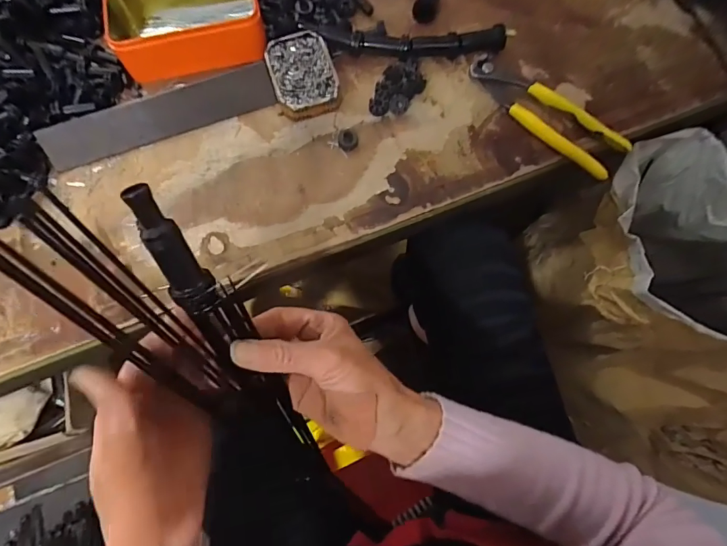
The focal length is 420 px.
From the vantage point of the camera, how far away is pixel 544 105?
0.407 meters

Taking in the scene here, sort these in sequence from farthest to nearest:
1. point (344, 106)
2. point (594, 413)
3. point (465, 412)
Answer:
point (594, 413) > point (344, 106) > point (465, 412)

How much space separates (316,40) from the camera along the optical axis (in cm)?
42.3

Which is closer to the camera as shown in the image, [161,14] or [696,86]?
[696,86]

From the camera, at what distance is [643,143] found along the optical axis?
16.90 inches

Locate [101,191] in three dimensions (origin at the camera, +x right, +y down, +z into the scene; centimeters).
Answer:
(-24.7, -7.7, 40.0)

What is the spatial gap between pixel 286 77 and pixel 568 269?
37.2cm

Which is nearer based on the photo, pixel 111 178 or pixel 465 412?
pixel 465 412

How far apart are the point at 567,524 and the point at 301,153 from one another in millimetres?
380

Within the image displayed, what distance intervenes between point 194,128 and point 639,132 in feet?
1.408

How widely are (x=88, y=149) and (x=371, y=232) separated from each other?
0.279m

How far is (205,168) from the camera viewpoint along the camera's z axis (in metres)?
0.405

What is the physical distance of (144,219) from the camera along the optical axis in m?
0.209

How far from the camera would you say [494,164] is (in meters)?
0.398

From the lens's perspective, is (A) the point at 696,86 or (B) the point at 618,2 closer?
(A) the point at 696,86

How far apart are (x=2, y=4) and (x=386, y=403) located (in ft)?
1.734

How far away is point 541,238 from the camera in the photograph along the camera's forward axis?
560 millimetres

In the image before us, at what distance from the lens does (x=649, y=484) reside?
0.335 meters

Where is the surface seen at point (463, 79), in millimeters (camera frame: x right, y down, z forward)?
(101, -194, 426)

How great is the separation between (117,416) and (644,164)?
513 millimetres

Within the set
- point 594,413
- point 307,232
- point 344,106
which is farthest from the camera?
point 594,413

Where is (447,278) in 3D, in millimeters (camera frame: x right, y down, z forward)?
(89, 6, 451)

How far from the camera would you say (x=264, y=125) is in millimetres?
419
